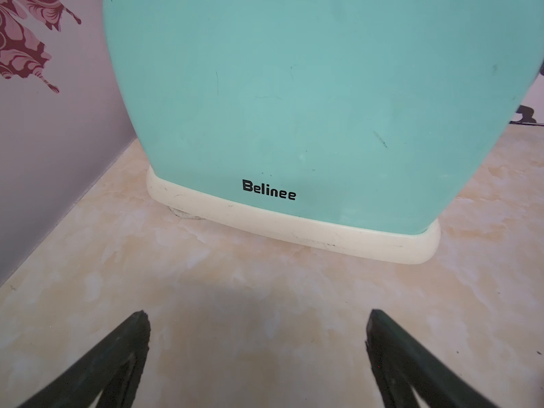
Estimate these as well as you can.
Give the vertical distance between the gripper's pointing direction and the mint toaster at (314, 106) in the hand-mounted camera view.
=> 7.5 cm up
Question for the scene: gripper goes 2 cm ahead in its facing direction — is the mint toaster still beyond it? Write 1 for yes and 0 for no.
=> 1
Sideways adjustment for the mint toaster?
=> 3.1 cm right
